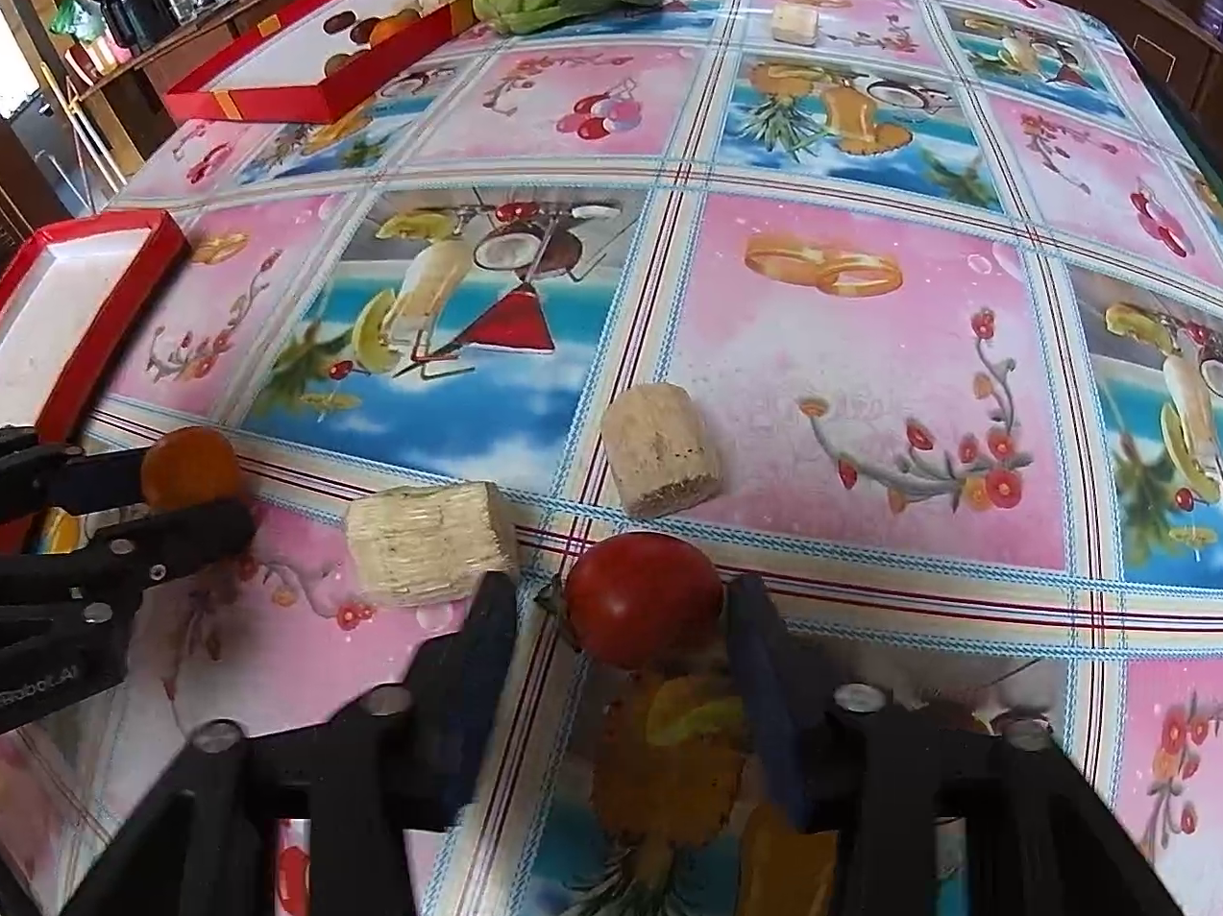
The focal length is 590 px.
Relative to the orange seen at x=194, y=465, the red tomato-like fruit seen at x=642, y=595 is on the right in the image.
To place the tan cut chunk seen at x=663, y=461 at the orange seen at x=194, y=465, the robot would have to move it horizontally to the left in the image.
